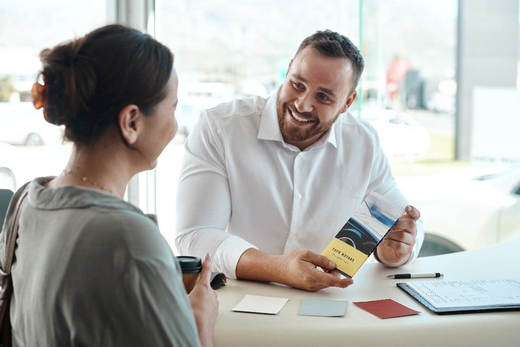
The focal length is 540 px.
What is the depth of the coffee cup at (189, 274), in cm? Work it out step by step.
Edges: (178, 256), (188, 293)
Real size parallel to the image plane: about 9.5 cm
Apparent size = sqrt((188 - 178)^2 + (293 - 256)^2) = 38 px
Distance = focal length * real size / apparent size = 540 * 9.5 / 38 = 135.0 cm
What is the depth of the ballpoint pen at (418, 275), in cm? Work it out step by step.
Edges: (386, 276), (443, 275)
Real size parallel to the image plane: about 18.6 cm
Apparent size = sqrt((443 - 386)^2 + (276 - 275)^2) = 57 px
Distance = focal length * real size / apparent size = 540 * 18.6 / 57 = 176.2 cm
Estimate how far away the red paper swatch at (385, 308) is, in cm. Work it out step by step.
Edges: (353, 302), (419, 313)
Real size parallel to the image plane: about 18.0 cm
Apparent size = sqrt((419 - 353)^2 + (313 - 302)^2) = 67 px
Distance = focal length * real size / apparent size = 540 * 18.0 / 67 = 145.1 cm
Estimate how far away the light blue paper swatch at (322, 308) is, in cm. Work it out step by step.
Edges: (300, 306), (346, 309)
Real size parallel to the image plane: about 12.6 cm
Apparent size = sqrt((346 - 300)^2 + (309 - 306)^2) = 46 px
Distance = focal length * real size / apparent size = 540 * 12.6 / 46 = 147.9 cm
